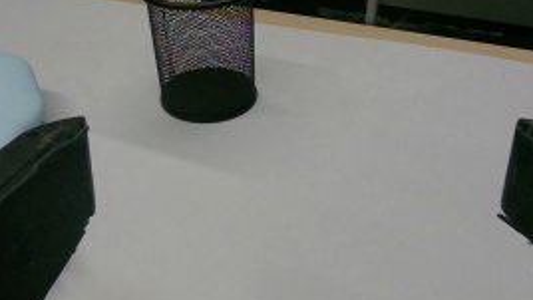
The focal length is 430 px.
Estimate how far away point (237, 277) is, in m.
0.23
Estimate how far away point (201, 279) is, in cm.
22.5
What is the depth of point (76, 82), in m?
0.40
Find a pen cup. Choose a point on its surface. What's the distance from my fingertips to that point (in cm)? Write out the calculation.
Where the fingertips would meet: pixel (291, 129), depth ≈ 11.2 cm
Pen cup: pixel (221, 40), depth ≈ 31.1 cm
Forward = object depth - fingertip depth = 31.1 - 11.2 = 19.9 cm
Right of the fingertips ≈ -3.4 cm
Down from the fingertips ≈ -5.2 cm
Straight-line distance = √(forward² + right² + down²) = √(19.9² + (-3.4)² + (-5.2)²) = 20.8 cm
